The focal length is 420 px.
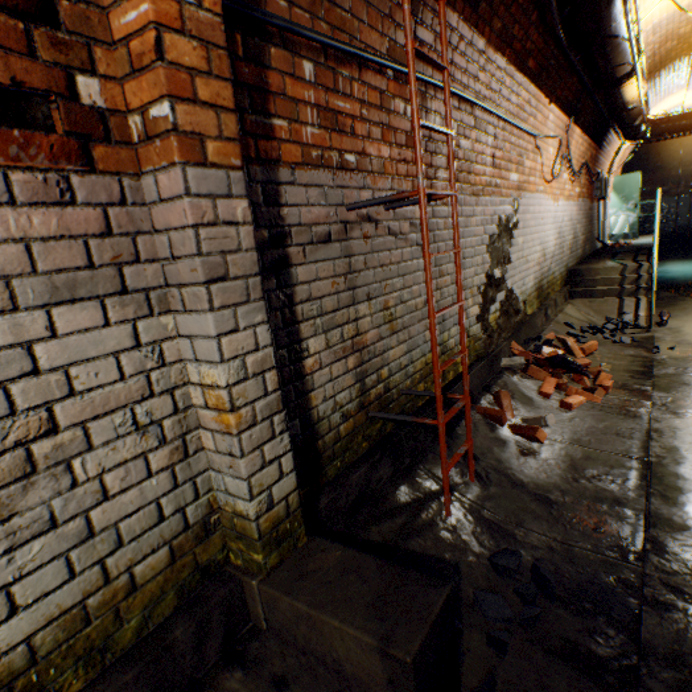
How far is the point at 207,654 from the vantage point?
1578 mm

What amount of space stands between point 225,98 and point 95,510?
1.43 m

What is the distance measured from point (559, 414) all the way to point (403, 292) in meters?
2.14

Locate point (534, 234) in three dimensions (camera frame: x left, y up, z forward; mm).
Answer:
(-2703, 1586, 6163)

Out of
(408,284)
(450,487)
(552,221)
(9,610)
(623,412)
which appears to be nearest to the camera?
(9,610)

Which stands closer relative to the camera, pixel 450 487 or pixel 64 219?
pixel 64 219

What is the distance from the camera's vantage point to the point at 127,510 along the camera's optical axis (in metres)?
1.43

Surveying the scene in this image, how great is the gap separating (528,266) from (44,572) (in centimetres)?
616

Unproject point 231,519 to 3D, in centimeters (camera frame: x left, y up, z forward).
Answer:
(47, -72, 171)

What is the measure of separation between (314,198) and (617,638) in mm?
2500

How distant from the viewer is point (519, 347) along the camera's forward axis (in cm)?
508

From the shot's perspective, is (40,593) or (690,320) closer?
(40,593)

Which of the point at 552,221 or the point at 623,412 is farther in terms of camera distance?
the point at 552,221

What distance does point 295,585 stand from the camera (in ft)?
5.31

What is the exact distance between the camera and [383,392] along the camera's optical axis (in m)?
2.83

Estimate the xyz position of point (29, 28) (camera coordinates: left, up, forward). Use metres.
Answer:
(0.85, 0.85, 1.19)

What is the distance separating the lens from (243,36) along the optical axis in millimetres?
1766

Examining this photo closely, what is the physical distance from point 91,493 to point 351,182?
6.50 feet

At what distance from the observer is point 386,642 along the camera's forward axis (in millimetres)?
1324

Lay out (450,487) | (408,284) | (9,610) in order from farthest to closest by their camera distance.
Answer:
1. (408,284)
2. (450,487)
3. (9,610)

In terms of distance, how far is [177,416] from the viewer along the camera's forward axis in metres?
1.59

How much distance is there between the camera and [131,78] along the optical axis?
1357 millimetres

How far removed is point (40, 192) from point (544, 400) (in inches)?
166
